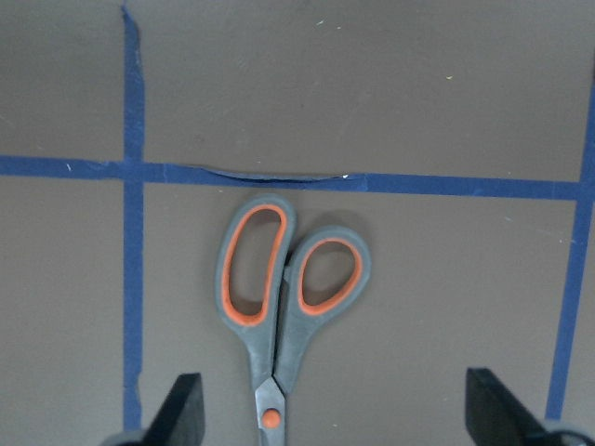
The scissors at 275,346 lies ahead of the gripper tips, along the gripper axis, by 0.068 meters.
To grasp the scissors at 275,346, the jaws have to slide left.
